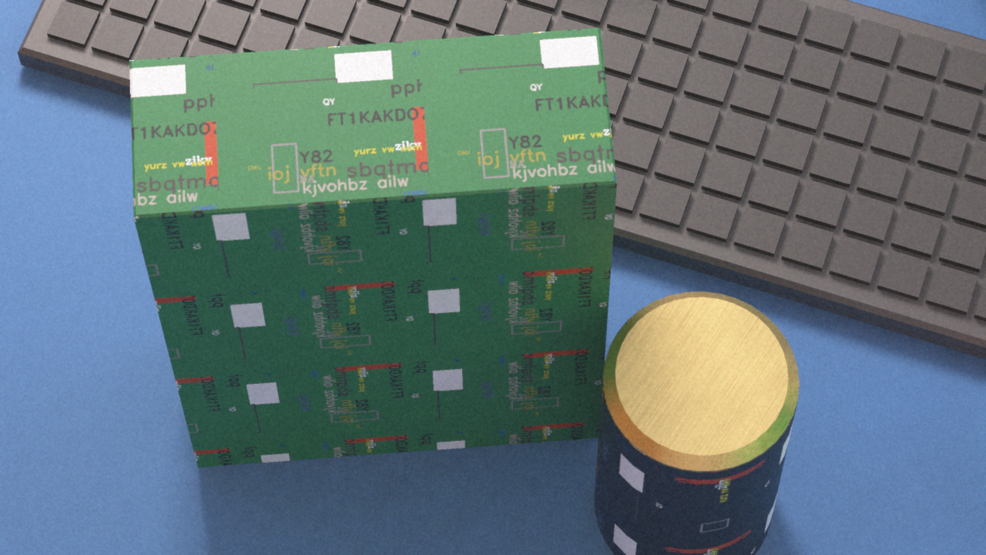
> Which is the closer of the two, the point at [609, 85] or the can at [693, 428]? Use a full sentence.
Looking at the point at [609, 85] and the can at [693, 428], the camera sits closer to the can at [693, 428].
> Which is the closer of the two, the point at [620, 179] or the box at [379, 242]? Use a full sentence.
Looking at the point at [620, 179] and the box at [379, 242], the camera sits closer to the box at [379, 242].
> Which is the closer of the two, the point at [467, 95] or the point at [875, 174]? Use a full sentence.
Looking at the point at [467, 95] and the point at [875, 174], the camera sits closer to the point at [467, 95].
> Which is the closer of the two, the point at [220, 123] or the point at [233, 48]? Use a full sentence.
Looking at the point at [220, 123] and the point at [233, 48], the camera sits closer to the point at [220, 123].
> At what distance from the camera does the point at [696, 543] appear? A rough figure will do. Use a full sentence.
From the viewpoint of this photo, the point at [696, 543] is 103 cm away.
